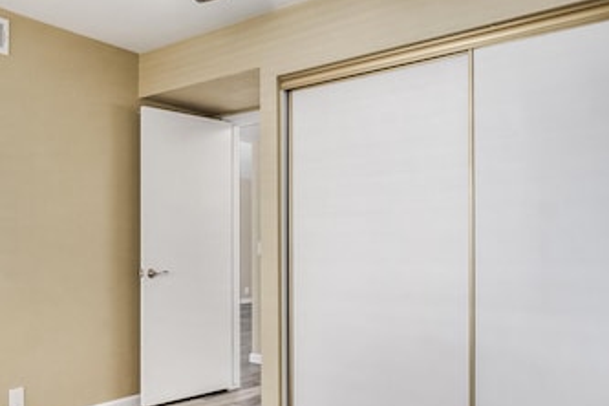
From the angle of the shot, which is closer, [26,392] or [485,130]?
[485,130]

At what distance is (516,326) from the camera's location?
243 centimetres

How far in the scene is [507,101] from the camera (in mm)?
2514

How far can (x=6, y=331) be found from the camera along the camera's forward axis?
10.3ft

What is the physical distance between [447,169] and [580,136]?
1.89 ft

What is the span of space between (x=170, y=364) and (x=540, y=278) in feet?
8.68

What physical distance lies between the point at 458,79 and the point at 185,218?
2.24 meters

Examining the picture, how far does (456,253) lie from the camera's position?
261 centimetres

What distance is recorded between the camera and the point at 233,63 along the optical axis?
3.43 m

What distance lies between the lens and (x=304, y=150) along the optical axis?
3.20m

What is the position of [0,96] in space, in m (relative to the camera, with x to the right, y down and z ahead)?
(-1.79, -0.63, 3.20)

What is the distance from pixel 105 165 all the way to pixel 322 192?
1.63m

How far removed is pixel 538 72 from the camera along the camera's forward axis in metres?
2.45

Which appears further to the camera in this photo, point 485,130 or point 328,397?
point 328,397

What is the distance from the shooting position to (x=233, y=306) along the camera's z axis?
4.34m

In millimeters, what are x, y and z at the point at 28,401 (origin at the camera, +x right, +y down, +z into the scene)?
(-1696, 1219, 3211)

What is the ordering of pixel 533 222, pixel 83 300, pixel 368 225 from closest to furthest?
pixel 533 222 → pixel 368 225 → pixel 83 300

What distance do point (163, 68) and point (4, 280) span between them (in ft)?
5.74

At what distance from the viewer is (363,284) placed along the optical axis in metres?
2.92

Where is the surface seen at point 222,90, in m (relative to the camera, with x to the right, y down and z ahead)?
(-0.58, -0.77, 3.83)

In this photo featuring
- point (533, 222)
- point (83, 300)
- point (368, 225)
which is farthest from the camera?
point (83, 300)

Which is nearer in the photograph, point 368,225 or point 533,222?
point 533,222

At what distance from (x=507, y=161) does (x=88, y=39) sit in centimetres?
279
